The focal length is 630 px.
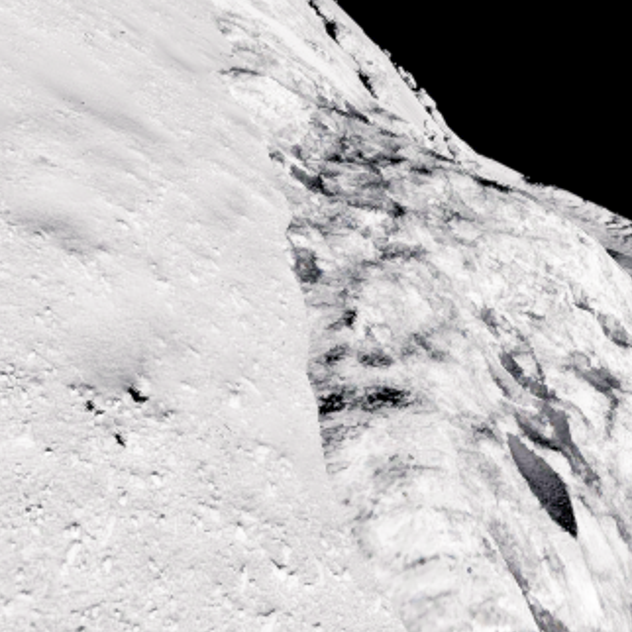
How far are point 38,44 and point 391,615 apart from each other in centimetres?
586

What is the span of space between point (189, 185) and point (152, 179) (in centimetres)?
48

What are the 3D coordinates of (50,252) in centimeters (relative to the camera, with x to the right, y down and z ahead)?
(-174, -45, 419)

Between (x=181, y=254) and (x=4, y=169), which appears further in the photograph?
(x=181, y=254)

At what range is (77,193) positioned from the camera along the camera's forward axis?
4759 mm

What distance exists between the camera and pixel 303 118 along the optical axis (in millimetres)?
9158

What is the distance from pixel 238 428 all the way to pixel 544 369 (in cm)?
453

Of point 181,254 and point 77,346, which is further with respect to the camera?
point 181,254

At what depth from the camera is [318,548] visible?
429cm

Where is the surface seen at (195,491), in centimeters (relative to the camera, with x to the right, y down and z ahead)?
(-68, 95, 387)

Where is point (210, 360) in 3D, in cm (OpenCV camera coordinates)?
(-74, 27, 467)

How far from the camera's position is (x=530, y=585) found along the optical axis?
16.8 ft

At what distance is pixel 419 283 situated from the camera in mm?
7189

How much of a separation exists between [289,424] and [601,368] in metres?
5.30

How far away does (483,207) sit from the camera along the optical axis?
29.5ft

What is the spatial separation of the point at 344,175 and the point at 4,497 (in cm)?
634

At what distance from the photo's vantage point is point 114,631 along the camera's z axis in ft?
10.3

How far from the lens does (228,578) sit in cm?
370

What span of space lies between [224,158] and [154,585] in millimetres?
4720

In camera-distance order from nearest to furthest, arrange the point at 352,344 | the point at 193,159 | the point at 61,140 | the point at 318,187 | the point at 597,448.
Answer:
1. the point at 61,140
2. the point at 352,344
3. the point at 193,159
4. the point at 597,448
5. the point at 318,187

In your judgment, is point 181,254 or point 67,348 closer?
point 67,348

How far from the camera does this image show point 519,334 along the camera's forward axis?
25.7 feet

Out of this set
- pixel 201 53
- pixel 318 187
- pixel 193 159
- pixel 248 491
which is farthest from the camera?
pixel 201 53
